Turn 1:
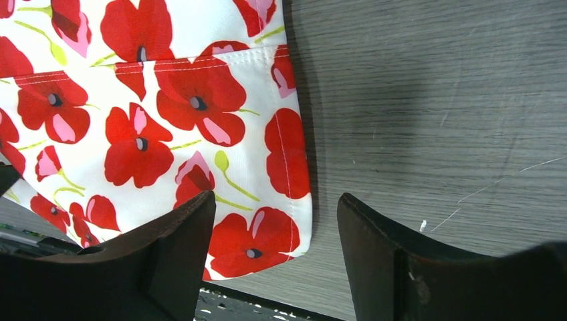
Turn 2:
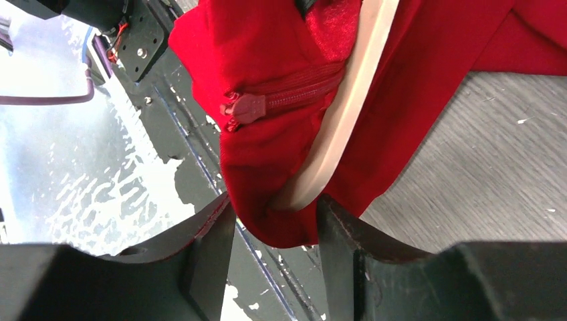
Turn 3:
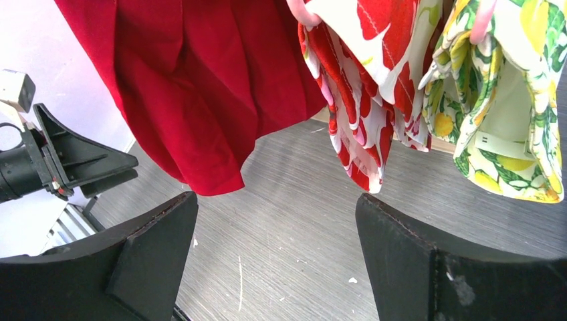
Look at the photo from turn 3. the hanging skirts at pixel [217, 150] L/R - left
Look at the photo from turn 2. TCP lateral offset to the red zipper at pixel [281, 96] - right by 0.3cm
